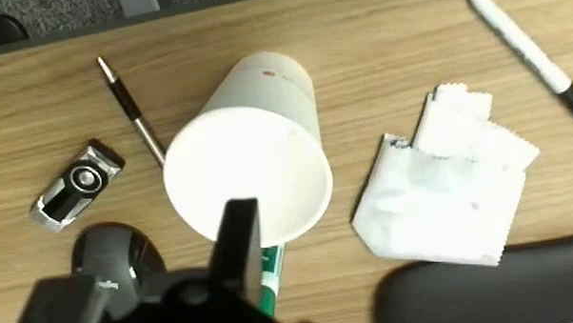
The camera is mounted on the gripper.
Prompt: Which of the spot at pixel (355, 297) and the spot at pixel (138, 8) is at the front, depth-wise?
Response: The spot at pixel (355, 297), it seems.

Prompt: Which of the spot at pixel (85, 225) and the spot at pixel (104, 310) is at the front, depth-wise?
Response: The spot at pixel (104, 310), it seems.

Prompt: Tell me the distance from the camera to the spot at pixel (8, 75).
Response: That's 18.7 inches.

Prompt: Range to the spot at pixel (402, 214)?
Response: It's about 18.9 inches away.

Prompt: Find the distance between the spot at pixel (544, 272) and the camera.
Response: The camera is 18.9 inches from the spot at pixel (544, 272).

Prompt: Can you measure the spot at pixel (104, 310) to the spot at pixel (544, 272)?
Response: Roughly 16.7 inches in a straight line.

